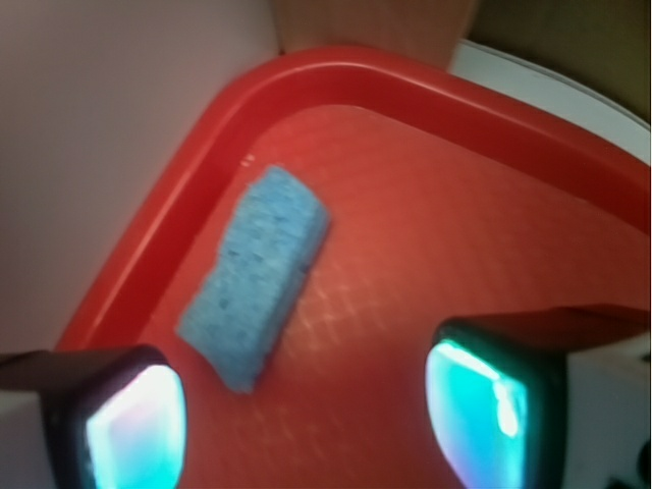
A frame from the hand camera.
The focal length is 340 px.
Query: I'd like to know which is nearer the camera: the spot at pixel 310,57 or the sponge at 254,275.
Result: Closer: the sponge at 254,275
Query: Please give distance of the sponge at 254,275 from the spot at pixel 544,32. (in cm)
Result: About 15.5 centimeters, straight-line.
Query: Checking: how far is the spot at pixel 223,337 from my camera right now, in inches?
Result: Somewhere near 4.0 inches.
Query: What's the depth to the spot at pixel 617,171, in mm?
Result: I'd say 106 millimeters.
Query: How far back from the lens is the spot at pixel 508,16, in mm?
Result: Approximately 131 millimeters.
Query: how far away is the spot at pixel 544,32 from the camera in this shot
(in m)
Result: About 0.129 meters.
